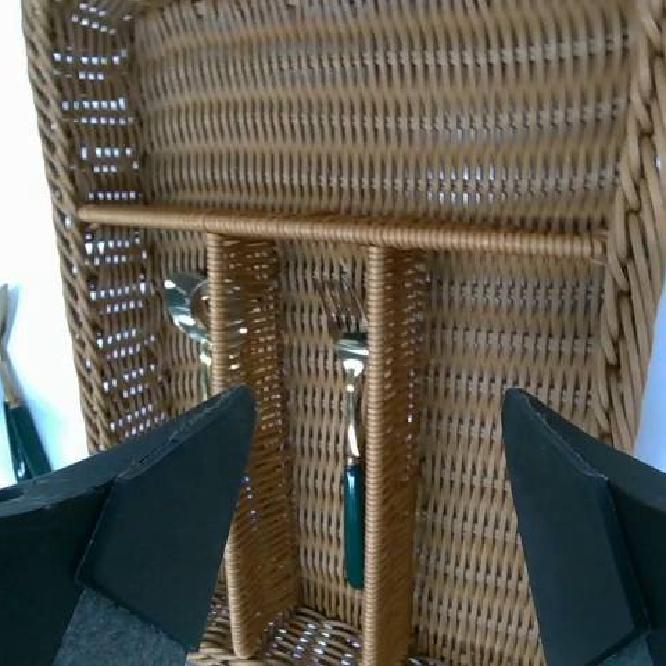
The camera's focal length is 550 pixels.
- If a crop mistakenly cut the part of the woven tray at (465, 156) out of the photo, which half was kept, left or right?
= left
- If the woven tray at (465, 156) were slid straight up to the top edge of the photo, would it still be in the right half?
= yes
